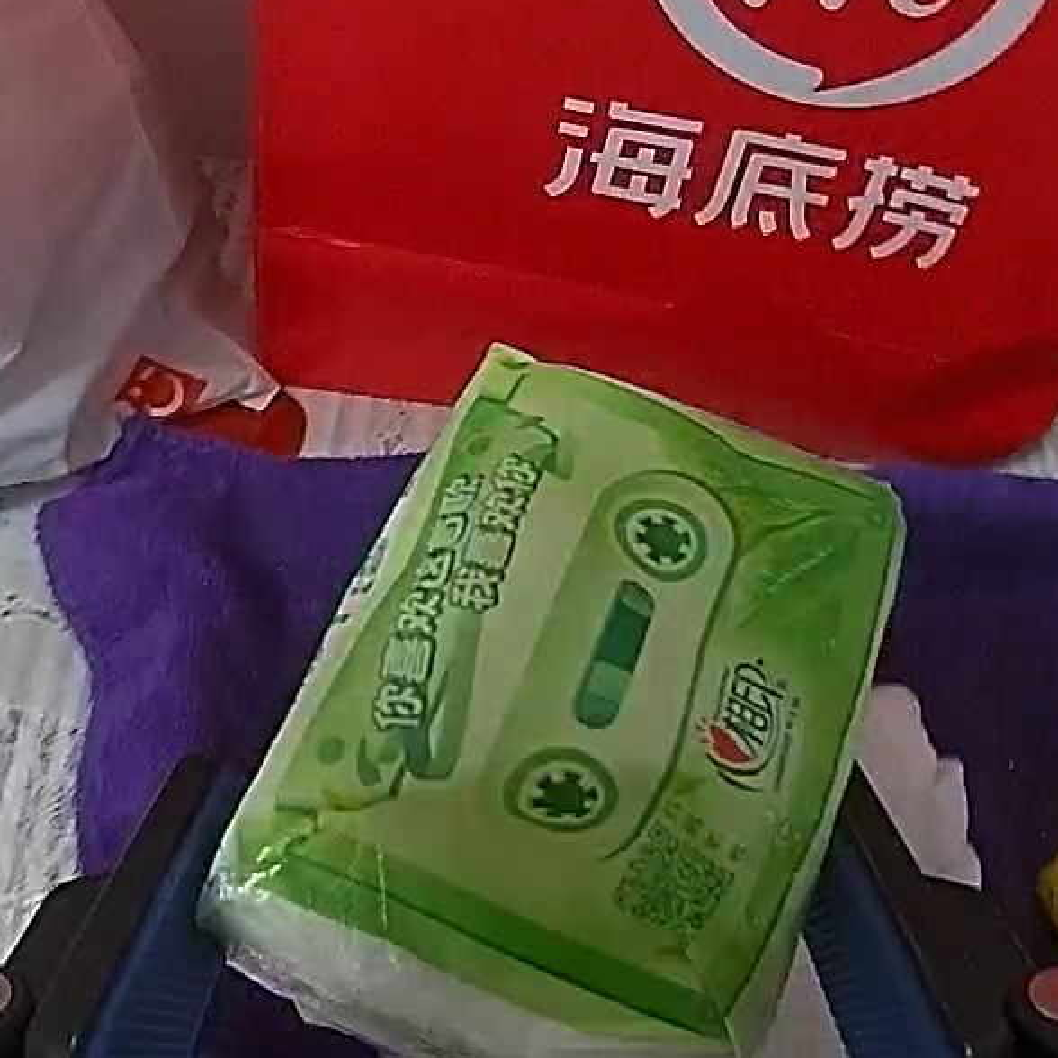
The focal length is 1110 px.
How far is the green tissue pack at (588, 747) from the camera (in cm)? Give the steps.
Actual size: about 5.3 cm
Edge pixels: (328, 627), (825, 857)
Size in pixels = sqrt((825 - 328)^2 + (857 - 627)^2) = 548 px
Distance = focal length * actual size / size in pixels = 1110 * 5.3 / 548 = 10.7 cm
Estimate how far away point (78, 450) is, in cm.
24.7
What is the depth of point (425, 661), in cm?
10.4
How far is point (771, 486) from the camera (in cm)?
11.9
